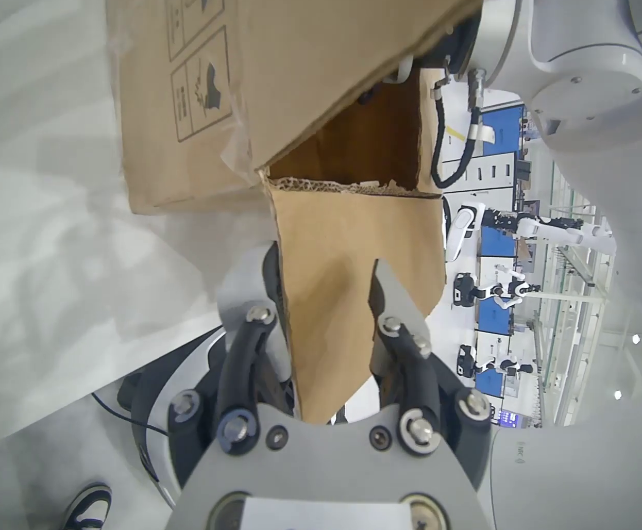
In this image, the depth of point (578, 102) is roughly 6.0in.
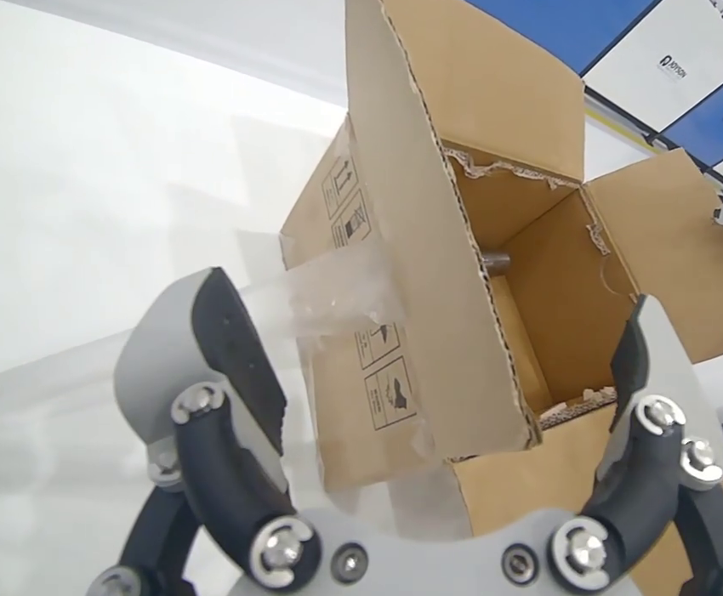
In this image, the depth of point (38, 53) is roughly 15.0in.
